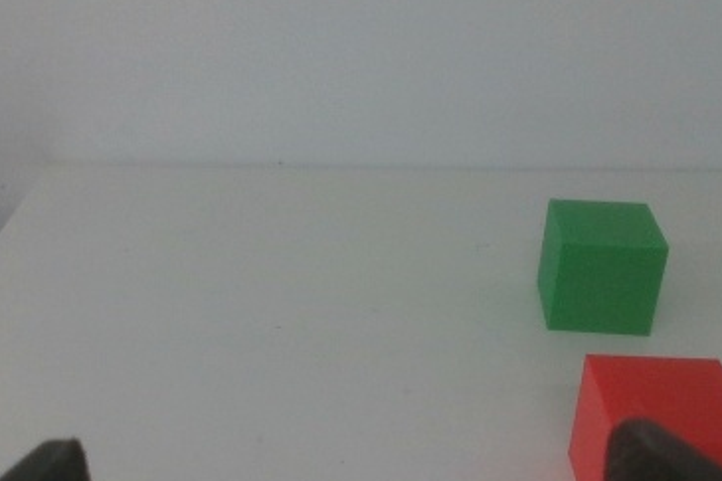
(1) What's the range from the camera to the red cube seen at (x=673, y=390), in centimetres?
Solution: 32.4
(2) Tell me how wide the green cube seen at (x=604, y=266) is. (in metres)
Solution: 0.060
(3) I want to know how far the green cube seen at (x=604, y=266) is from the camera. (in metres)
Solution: 0.443
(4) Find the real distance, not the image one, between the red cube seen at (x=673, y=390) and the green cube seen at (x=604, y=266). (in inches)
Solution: 5.0
